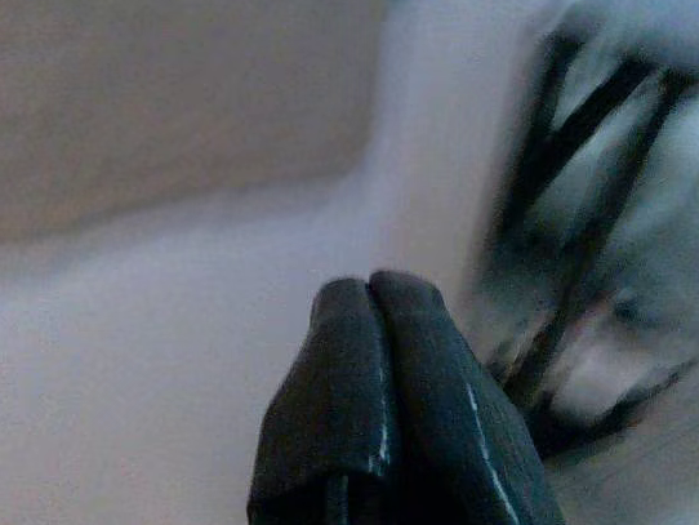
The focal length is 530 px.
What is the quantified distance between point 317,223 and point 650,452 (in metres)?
0.787

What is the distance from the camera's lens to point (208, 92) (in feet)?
0.927

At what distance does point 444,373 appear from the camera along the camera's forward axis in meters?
0.066

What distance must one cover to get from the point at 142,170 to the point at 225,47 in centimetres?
8.2

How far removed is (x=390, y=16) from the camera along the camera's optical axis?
30.8 centimetres

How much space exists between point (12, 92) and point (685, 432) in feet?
3.412

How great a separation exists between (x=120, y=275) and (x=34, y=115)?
0.362ft

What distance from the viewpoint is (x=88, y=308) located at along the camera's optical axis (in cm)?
32.6

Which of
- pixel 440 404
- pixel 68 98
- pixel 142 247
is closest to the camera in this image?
pixel 440 404

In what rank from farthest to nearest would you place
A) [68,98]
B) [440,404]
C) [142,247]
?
1. [142,247]
2. [68,98]
3. [440,404]

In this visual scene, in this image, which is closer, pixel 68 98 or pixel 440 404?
pixel 440 404

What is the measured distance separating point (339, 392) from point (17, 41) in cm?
25.0

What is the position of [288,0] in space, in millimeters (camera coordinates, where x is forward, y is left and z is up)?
(274, 33, 139)

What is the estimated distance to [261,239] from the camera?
0.360 meters

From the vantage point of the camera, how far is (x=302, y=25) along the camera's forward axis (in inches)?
11.22

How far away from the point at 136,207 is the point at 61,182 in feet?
0.138

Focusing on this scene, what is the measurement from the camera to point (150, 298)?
344 millimetres

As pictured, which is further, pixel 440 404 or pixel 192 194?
pixel 192 194

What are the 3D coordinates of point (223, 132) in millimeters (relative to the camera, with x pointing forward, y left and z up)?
(301, 73, 76)

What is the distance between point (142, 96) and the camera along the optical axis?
0.267 metres

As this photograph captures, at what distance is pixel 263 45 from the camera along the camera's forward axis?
0.924 ft

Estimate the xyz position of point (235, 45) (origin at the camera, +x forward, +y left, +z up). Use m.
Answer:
(0.275, 0.061, 0.115)
